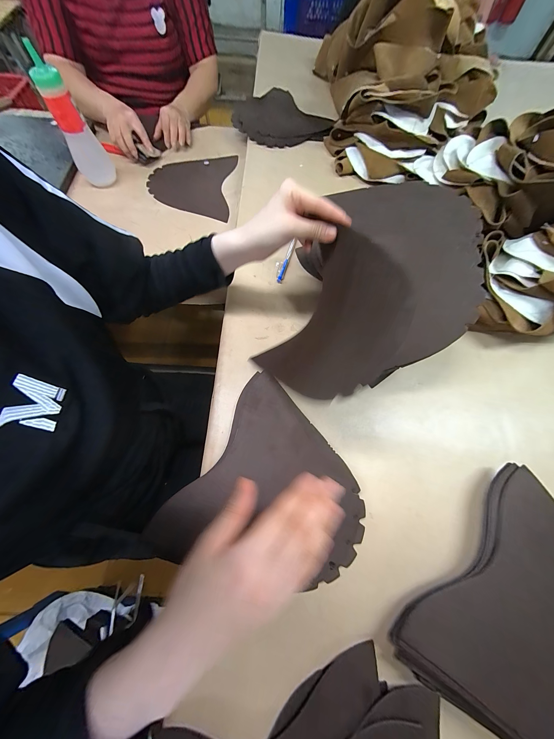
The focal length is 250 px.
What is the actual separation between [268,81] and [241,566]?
1279mm

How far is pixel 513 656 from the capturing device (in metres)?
0.231

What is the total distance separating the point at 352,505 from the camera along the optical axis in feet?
0.973

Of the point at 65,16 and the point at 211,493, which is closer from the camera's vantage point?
the point at 211,493

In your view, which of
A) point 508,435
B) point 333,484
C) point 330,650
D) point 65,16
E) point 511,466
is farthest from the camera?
point 65,16

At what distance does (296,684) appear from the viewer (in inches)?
9.72

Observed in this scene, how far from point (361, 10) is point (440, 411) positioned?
0.854 meters

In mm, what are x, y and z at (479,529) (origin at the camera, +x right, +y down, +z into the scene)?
(256, 202, 311)

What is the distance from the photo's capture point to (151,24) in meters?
0.594

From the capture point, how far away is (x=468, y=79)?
55.7 centimetres

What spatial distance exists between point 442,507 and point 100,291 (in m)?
0.510

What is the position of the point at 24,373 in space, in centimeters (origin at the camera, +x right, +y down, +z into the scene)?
(-22.2, 0.3, 21.7)

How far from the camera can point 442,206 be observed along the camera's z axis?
0.362 meters

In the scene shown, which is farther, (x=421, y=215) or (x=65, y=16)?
(x=65, y=16)

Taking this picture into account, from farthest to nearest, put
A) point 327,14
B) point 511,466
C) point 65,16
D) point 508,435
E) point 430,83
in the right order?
point 327,14
point 65,16
point 430,83
point 508,435
point 511,466

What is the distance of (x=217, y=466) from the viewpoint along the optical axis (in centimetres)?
31.3

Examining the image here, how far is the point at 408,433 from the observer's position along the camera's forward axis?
14.32 inches

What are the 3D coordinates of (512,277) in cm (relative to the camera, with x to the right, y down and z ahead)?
(38.2, -14.9, 40.0)

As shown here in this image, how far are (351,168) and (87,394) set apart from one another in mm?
679

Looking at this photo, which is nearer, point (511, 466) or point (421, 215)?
point (511, 466)

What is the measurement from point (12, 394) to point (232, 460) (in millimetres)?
220

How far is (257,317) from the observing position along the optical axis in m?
0.423

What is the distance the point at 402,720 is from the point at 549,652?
0.495 feet
